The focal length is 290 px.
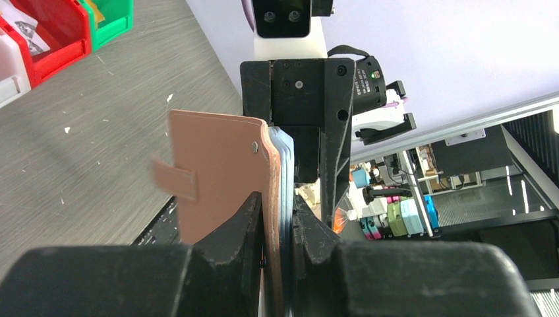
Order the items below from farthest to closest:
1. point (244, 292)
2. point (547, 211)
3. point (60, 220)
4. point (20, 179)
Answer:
1. point (547, 211)
2. point (60, 220)
3. point (20, 179)
4. point (244, 292)

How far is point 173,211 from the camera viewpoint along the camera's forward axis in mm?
539

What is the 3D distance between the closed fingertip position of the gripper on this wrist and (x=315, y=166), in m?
0.091

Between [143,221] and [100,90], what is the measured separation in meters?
0.233

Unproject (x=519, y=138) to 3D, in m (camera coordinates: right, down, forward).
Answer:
(3.993, -0.367, 4.687)

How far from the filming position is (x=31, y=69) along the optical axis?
345 mm

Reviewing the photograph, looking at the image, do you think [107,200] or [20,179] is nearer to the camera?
[20,179]

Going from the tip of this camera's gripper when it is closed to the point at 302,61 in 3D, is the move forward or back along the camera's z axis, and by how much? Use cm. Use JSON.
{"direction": "forward", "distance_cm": 5.8}

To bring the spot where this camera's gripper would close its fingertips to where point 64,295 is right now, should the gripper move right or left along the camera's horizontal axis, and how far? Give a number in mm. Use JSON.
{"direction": "left", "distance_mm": 21}

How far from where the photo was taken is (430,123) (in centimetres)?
82.6

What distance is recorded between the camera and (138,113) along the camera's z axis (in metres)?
0.533

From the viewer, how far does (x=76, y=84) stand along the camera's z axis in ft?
1.455

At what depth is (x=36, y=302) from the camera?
3.0 cm

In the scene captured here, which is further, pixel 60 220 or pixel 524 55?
pixel 524 55

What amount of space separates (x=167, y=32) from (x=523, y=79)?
2.928 ft

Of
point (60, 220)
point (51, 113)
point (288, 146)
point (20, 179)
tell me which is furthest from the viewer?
point (51, 113)

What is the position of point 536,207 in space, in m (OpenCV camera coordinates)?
(3.870, 0.710, 4.242)

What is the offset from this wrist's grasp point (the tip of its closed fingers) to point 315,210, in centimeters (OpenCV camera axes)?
(11.7, 13.9, 75.1)

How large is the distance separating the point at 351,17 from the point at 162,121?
1.738ft

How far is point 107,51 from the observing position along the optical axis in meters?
0.511

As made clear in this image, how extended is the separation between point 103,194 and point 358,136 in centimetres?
46.4

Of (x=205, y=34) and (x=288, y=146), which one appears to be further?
(x=205, y=34)

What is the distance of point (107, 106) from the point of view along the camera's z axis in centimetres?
47.9

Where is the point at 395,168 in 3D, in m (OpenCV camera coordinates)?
(0.445, 0.029, 1.090)

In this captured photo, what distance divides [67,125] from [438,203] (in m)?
5.576

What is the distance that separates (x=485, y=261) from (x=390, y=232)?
541.3 cm

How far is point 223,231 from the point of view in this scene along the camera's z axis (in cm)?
8.8
